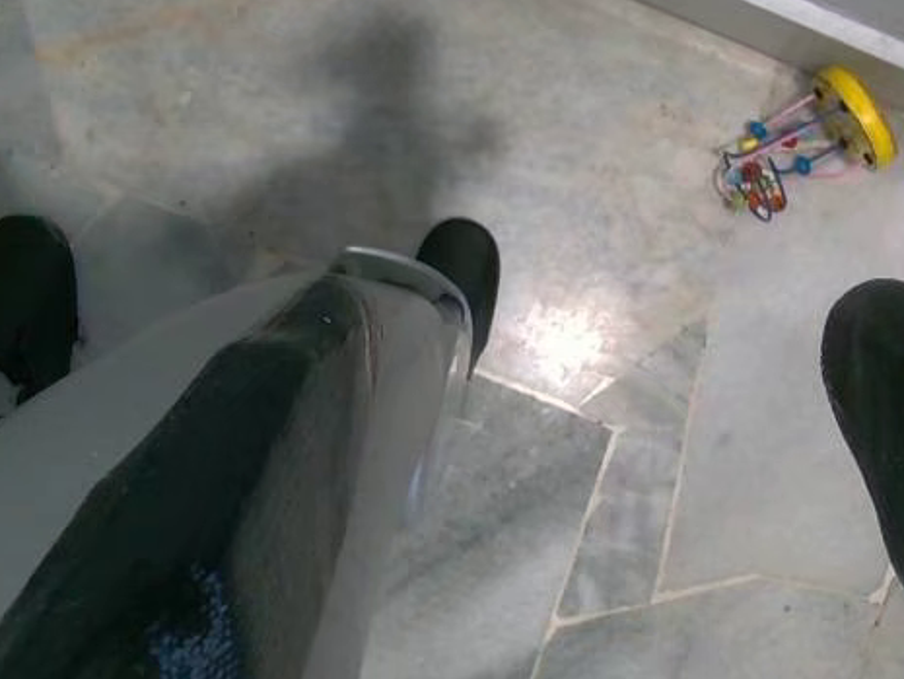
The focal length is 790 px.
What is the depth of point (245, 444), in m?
0.065
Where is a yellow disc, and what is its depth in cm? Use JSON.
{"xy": [858, 115], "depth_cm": 55.3}
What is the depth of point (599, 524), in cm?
64.9
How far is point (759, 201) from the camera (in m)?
0.627
